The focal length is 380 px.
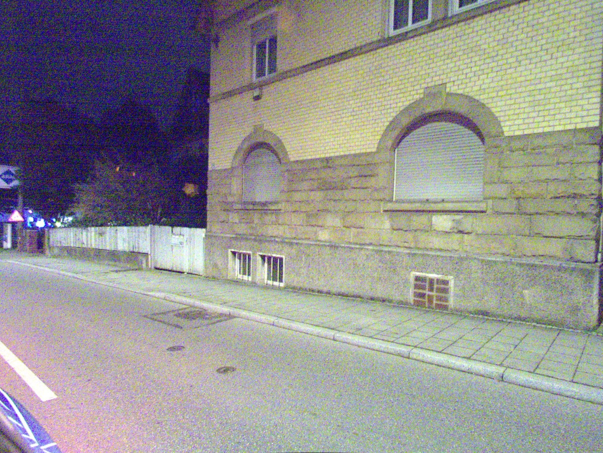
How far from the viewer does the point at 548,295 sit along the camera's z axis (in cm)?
515

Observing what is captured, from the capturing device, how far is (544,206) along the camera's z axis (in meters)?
5.20

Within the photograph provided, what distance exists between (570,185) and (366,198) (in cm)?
331

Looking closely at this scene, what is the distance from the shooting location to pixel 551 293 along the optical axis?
5.07 metres

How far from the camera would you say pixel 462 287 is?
593 cm

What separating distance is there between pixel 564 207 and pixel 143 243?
12786 mm

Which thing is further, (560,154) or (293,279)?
(293,279)

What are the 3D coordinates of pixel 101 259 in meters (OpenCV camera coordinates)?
(-8.54, 1.36, 16.44)

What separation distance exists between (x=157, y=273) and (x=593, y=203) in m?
12.0

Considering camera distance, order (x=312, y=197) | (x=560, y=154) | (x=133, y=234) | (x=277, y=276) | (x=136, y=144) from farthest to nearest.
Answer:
(x=136, y=144)
(x=133, y=234)
(x=277, y=276)
(x=312, y=197)
(x=560, y=154)

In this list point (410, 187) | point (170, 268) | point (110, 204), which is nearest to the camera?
point (410, 187)

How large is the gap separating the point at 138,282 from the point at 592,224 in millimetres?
10299

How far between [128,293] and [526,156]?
8.73 meters

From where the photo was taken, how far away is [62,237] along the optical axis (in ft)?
67.3

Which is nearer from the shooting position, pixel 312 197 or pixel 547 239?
pixel 547 239

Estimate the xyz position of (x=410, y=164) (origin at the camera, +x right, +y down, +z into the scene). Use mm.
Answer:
(2022, -1110, 6882)

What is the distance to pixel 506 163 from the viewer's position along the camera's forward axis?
5.56 meters

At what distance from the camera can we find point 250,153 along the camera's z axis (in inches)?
395

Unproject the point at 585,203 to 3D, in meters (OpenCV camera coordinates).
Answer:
(3.77, -0.29, 4.85)

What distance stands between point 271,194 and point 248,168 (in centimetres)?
118

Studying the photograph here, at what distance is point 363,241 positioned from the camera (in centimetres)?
732

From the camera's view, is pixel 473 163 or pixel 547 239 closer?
pixel 547 239

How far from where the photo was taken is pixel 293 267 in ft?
28.0
